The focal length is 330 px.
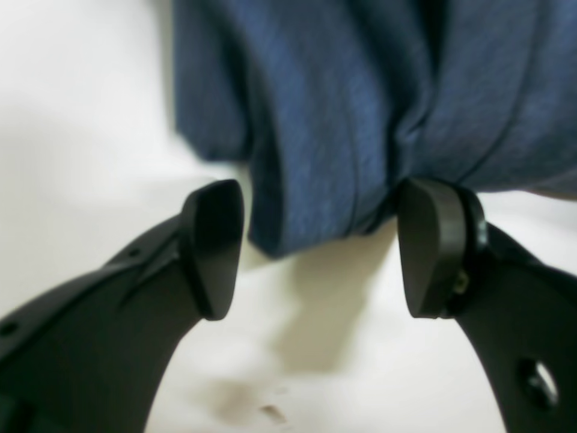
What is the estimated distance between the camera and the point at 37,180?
151mm

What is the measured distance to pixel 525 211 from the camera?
0.459 ft

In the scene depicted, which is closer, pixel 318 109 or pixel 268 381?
pixel 318 109

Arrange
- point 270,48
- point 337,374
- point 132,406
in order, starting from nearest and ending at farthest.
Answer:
point 132,406, point 270,48, point 337,374

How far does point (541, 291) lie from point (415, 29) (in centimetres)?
8.9

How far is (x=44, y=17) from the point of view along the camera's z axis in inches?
5.38

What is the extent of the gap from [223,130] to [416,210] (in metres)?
0.080

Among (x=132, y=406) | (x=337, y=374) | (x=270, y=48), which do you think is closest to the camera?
(x=132, y=406)

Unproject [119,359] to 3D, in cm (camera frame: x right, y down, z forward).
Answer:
(-3.4, 3.0, 7.1)

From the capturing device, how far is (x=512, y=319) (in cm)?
6.6

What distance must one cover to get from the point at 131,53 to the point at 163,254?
9.3 cm

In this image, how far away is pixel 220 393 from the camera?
0.570ft

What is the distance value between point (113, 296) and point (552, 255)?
0.175 meters

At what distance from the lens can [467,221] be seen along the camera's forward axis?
2.92 inches

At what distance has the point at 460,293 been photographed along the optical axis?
81 mm

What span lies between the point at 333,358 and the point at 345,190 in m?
0.092

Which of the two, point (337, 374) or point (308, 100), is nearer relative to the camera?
point (308, 100)

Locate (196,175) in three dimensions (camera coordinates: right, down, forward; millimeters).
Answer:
(-37, -17, 139)

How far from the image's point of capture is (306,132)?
0.112 metres

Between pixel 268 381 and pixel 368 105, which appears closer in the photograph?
pixel 368 105

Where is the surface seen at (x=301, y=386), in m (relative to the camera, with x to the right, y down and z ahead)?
(0.007, 0.085, 0.162)

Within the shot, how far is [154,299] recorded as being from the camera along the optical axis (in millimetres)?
78

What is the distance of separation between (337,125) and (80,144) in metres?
0.106
